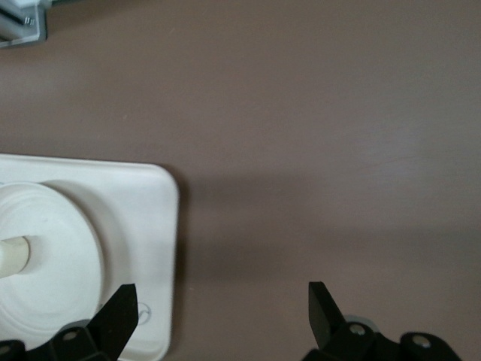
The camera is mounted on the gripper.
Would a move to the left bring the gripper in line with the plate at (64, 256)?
yes

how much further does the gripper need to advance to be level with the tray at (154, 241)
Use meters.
approx. 0.155 meters

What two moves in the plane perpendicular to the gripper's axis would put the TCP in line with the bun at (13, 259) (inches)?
left 10.3 inches, then down 2.1 inches

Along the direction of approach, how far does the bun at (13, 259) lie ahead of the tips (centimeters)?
approx. 17.8 centimeters

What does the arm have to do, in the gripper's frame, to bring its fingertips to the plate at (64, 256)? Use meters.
left 0.199 meters, then down 0.050 meters, then forward 0.175 meters

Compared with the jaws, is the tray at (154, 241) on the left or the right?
left

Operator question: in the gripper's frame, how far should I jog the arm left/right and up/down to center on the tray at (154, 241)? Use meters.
left 0.085 meters, then down 0.024 meters

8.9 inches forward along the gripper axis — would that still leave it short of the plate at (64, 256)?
no

